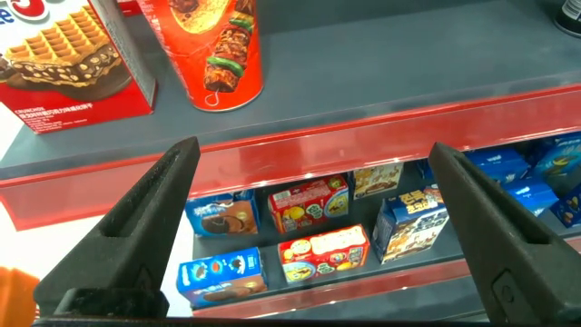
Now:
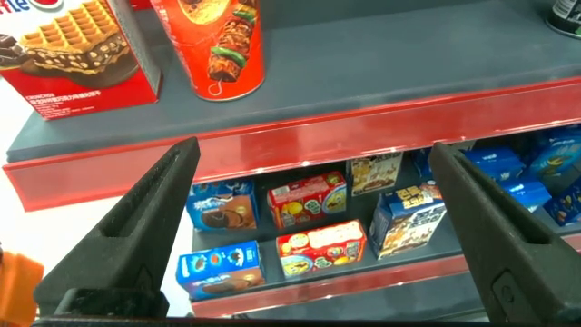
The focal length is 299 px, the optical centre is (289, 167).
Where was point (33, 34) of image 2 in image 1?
[18, 47]
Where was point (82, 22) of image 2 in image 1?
[70, 33]
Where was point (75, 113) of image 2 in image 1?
[68, 127]
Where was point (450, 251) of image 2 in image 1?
[454, 254]
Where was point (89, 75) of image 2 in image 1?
[80, 88]
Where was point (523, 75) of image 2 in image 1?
[532, 80]
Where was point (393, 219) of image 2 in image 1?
[397, 224]
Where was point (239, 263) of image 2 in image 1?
[240, 271]
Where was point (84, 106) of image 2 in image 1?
[77, 119]
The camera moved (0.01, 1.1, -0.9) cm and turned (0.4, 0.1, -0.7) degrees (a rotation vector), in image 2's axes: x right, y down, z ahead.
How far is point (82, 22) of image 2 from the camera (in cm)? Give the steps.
In image 1: (70, 33)
Lens distortion: small
With the camera's turn undone = (70, 33) rotated by (-0.4, -0.1, 0.7) degrees = (72, 33)
Shift in y = 33 - 22 = 11 px
Pixels from centre = 33 - 167 = -134 px
Depth = (focal length * move down - pixels from centre * move ahead) / shift = (299 * 1.1 - (-134) * (-0.9)) / 11 = (328.9 - 120.6) / 11 = 208.3 / 11 = 18.9 cm
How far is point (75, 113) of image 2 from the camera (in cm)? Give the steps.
In image 1: (68, 127)
Lens distortion: small
With the camera's turn undone = (68, 127) rotated by (-0.4, -0.1, 0.7) degrees = (68, 126)
Shift in y = 126 - 113 = 13 px
Pixels from centre = 126 - 167 = -41 px
Depth = (focal length * move down - pixels from centre * move ahead) / shift = (299 * 1.1 - (-41) * (-0.9)) / 13 = (328.9 - 36.9) / 13 = 292 / 13 = 22.5 cm
